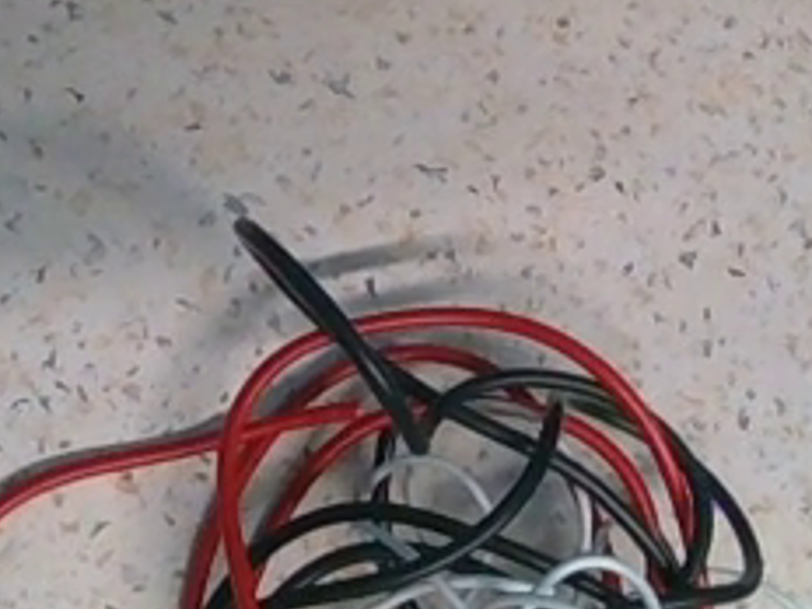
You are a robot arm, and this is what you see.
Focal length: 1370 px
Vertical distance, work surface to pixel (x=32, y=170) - 0 mm
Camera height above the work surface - 228 mm
